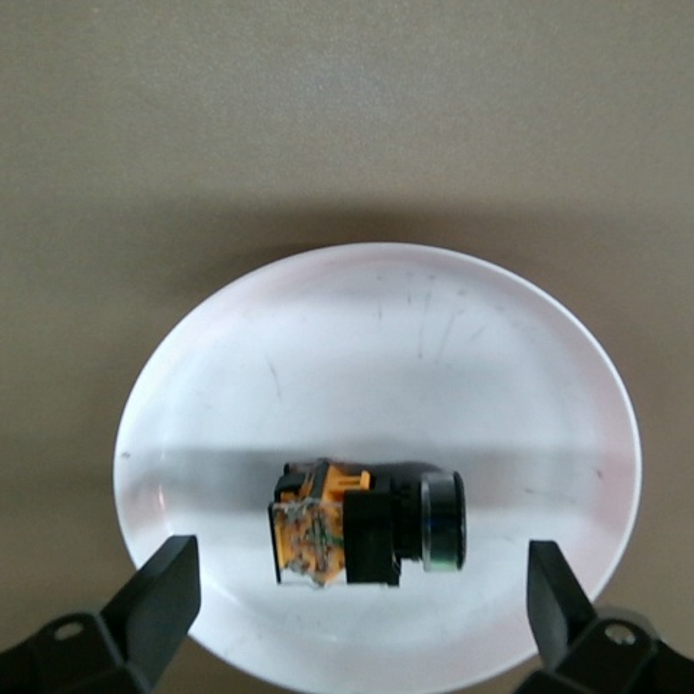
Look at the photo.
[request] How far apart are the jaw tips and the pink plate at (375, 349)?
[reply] 6.9 centimetres.
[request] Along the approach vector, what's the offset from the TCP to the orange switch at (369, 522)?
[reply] 2.5 centimetres.
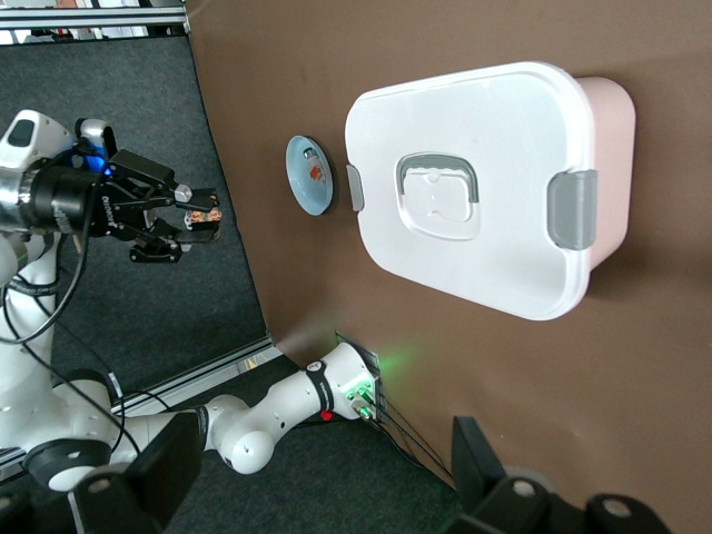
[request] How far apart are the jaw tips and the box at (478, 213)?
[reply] 32.3 centimetres.
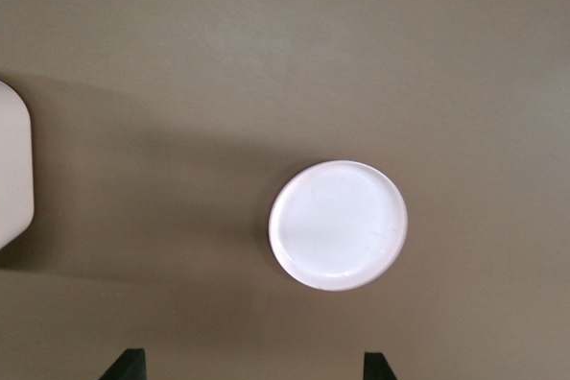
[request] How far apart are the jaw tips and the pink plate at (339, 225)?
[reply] 36.7 centimetres.
